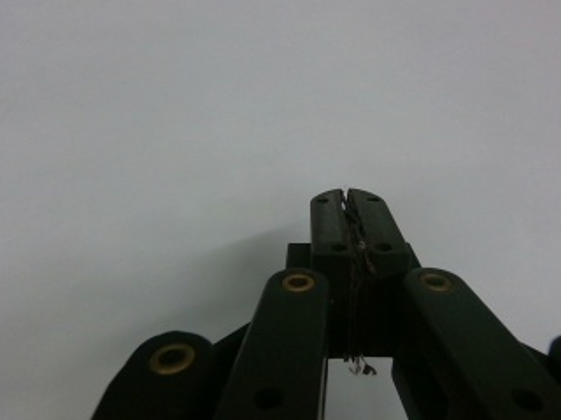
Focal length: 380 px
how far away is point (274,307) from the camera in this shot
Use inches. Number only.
2.6
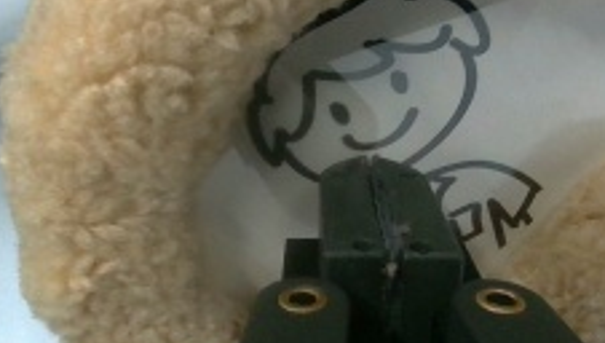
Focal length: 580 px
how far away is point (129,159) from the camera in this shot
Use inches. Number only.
3.0
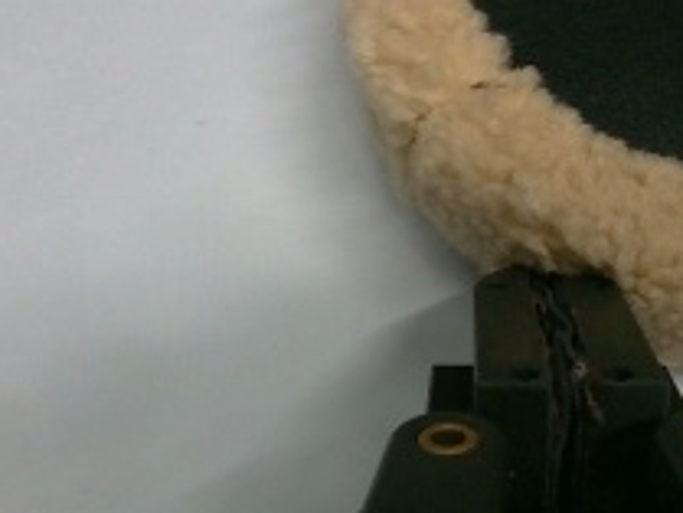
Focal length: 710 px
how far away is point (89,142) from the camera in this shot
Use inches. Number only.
5.4
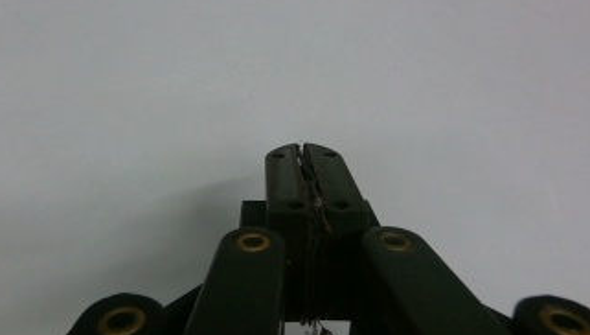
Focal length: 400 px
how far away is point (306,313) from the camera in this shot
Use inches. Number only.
3.2
